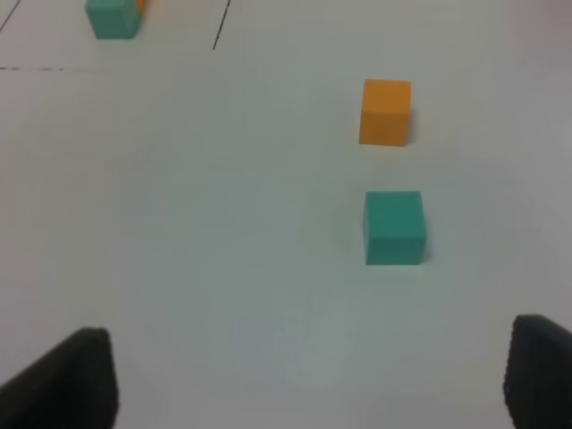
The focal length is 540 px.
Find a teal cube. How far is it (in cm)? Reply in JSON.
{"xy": [394, 219], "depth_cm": 38.6}
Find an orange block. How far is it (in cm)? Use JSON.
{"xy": [386, 106], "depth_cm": 45.3}
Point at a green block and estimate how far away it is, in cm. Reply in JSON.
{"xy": [113, 18], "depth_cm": 55.1}
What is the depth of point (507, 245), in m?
0.413
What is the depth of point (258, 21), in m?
0.595
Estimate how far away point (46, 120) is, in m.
0.498
